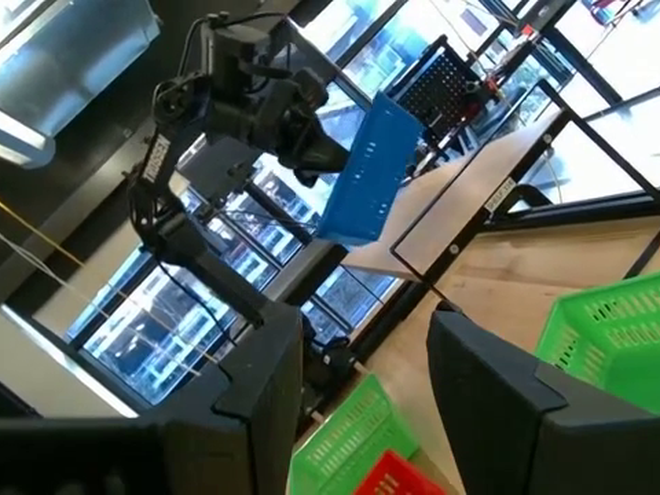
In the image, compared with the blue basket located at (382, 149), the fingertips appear lower.
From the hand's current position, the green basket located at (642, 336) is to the right.
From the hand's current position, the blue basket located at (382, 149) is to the right.
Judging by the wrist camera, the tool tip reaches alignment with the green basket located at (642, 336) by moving down.
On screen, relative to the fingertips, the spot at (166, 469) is lower.
